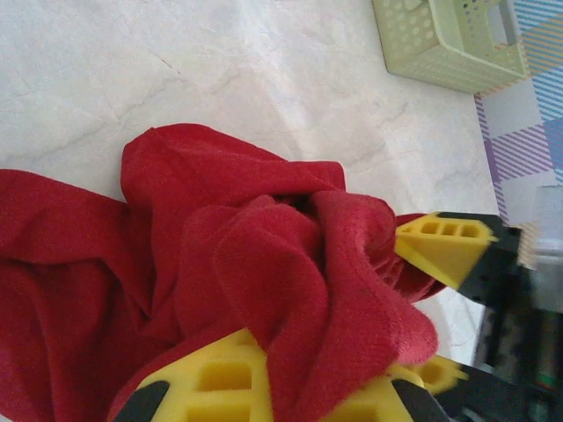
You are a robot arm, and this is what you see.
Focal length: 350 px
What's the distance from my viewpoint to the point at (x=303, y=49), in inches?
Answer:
~14.8 inches.
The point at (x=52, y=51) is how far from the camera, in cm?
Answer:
~22.8 centimeters.
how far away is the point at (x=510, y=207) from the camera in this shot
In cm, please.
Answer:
~66.8 centimeters.
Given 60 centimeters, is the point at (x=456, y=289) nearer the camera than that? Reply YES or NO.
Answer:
YES.
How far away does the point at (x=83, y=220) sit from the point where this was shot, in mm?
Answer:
~203 millimeters.
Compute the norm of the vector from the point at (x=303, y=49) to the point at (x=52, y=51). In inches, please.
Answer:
~9.6 inches.
